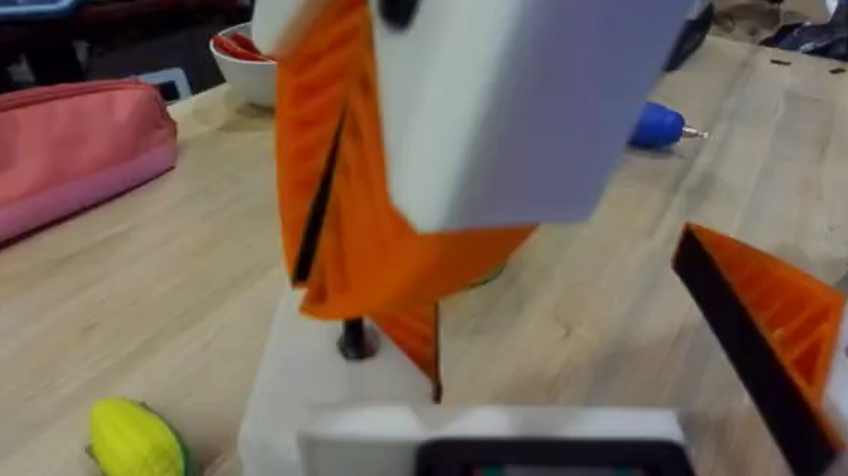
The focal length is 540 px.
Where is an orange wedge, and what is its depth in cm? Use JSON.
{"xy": [768, 311], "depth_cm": 10.5}
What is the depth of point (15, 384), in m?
0.337
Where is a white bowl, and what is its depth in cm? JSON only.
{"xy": [245, 66], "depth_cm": 57.9}
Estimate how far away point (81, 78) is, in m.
1.407
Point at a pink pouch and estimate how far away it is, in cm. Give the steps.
Location: (44, 163)
Opposite edges: (38, 87), (70, 215)
Size in the image = √((70 - 38)² + (215 - 87)²) = 132 px
Actual size ≈ 11.3 cm
Distance = focal length · actual size / size in the image = 540 · 11.3 / 132 = 46.2 cm
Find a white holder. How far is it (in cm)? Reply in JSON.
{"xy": [300, 372], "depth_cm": 12.0}
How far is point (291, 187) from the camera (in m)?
0.147
